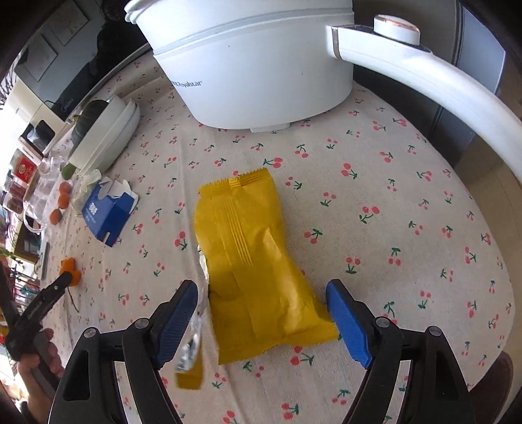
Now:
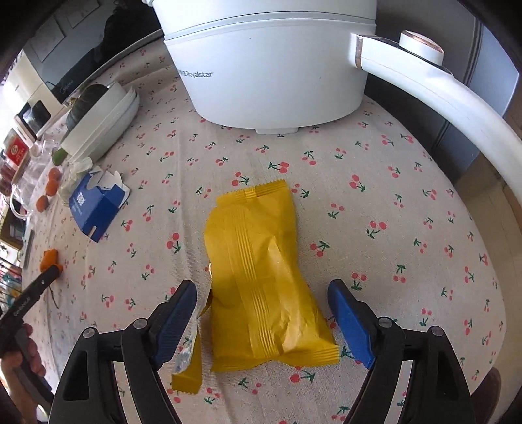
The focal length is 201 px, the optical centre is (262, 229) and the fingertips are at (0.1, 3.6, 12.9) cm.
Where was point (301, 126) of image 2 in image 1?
[293, 120]
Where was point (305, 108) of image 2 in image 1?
[293, 103]
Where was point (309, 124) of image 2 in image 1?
[300, 118]
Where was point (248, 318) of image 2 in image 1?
[249, 307]
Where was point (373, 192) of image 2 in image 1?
[365, 179]
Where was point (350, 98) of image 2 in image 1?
[337, 88]
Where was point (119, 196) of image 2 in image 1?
[129, 202]
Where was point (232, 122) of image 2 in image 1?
[227, 125]
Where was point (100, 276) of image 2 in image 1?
[116, 277]
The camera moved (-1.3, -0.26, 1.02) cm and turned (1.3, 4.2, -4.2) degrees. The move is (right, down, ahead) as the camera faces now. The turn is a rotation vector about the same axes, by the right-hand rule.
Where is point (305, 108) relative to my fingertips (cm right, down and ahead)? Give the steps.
In image 1: (293, 103)
Lens distortion: large, but it mostly cancels out here
With the camera's turn undone = (293, 103) rotated by (-1.3, -4.2, 4.2) degrees = (286, 112)
Parallax in x = 286 − 305 = -19 px
Pixels from centre = 286 − 262 = 24 px
Depth = (focal length × move right − pixels from centre × move ahead) / parallax = (201 × (-1.3) − 24 × 1.02) / (-19) = (-261.3 − 24.48) / (-19) = -285.78 / (-19) = 15.0 cm
Right of the camera ≈ 3.8 cm
Down from the camera ≈ -10.6 cm
From the fingertips = (right, down, depth) − fingertips = (3.8, -10.6, 15.0) − (0.1, 3.6, 12.9) = (3.7, -14.2, 2.1) cm
Between the fingers? no
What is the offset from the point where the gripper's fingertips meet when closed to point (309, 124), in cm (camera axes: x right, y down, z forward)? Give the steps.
In image 1: (300, 118)
Lens distortion: large, but it mostly cancels out here
With the camera's turn undone = (300, 118) rotated by (-1.3, -4.2, 4.2) degrees = (292, 128)
Parallax in x = 292 − 309 = -17 px
Pixels from centre = 292 − 262 = 30 px
Depth = (focal length × move right − pixels from centre × move ahead) / parallax = (201 × (-1.3) − 30 × 1.02) / (-17) = (-261.3 − 30.6) / (-17) = -291.9 / (-17) = 17.2 cm
Right of the camera ≈ 4.6 cm
Down from the camera ≈ -10.2 cm
From the fingertips = (right, down, depth) − fingertips = (4.6, -10.2, 17.2) − (0.1, 3.6, 12.9) = (4.5, -13.8, 4.3) cm
Between the fingers? no
